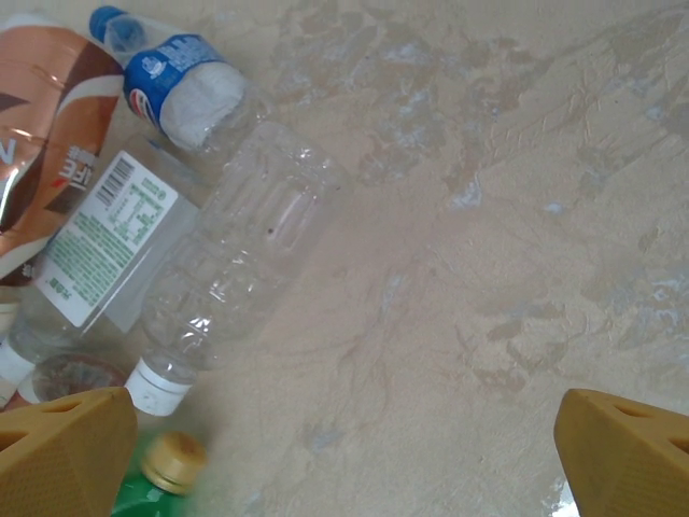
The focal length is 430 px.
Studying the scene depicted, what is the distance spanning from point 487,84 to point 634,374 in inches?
7.07

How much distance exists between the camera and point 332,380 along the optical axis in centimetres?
24.3

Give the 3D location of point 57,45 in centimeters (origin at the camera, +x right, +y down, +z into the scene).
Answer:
(-14.2, -10.5, 21.0)

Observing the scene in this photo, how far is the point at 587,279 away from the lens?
0.226 meters

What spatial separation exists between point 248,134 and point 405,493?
213 mm

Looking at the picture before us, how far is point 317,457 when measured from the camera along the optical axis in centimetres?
23.8

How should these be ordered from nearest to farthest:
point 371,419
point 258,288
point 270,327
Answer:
point 258,288, point 371,419, point 270,327

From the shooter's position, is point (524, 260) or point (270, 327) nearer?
point (524, 260)

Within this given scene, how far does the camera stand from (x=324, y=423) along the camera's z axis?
0.788ft

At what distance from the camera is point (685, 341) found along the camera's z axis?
213mm

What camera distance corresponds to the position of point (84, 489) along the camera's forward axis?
3.08 inches

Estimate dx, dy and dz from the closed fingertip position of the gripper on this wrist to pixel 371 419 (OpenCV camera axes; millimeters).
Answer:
(16, 57, 142)

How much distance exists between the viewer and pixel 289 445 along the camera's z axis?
0.242 meters

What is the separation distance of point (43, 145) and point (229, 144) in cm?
9.1

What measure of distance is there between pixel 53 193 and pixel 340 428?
0.200m

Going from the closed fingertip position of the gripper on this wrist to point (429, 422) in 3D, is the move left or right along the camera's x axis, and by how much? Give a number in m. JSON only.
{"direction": "right", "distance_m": 0.047}

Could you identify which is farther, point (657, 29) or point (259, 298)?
point (657, 29)

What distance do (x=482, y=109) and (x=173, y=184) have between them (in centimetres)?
18.6

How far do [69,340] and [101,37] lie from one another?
19.9cm

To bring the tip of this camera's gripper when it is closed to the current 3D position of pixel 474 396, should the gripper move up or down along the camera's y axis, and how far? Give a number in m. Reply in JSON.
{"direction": "down", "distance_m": 0.042}

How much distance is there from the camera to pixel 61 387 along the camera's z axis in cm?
21.6

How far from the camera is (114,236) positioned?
0.239 meters

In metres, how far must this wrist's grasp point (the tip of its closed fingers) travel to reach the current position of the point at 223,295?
0.127

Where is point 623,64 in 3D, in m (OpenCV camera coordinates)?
(0.161, -0.110, 0.241)

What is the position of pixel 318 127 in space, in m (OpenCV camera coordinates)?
(-0.015, -0.082, 0.271)

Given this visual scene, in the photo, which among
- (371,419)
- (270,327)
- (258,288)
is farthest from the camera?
(270,327)

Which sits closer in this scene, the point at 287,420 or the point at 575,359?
the point at 575,359
